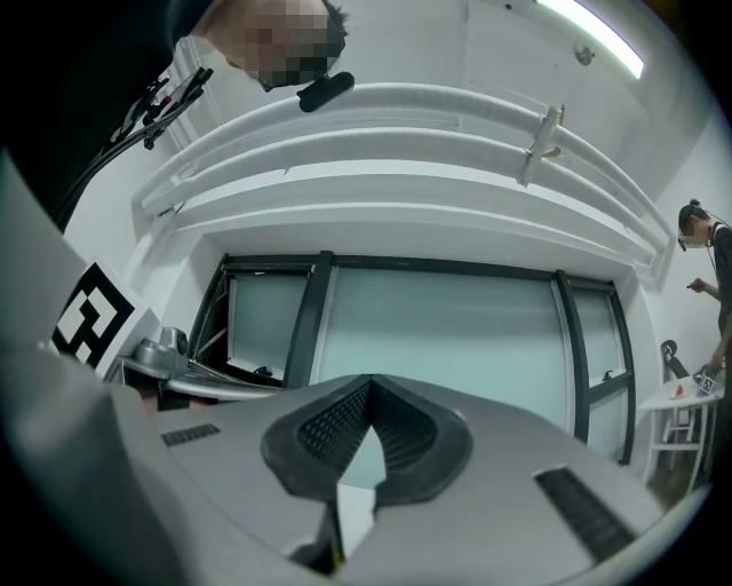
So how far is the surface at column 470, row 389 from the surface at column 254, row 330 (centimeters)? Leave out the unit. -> 138.8
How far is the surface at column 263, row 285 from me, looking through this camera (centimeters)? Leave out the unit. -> 114.0
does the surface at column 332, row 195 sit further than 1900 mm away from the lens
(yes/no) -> no
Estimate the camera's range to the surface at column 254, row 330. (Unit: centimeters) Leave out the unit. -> 109.0
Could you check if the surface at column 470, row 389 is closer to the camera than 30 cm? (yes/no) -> no
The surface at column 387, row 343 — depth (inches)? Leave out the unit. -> 33.5
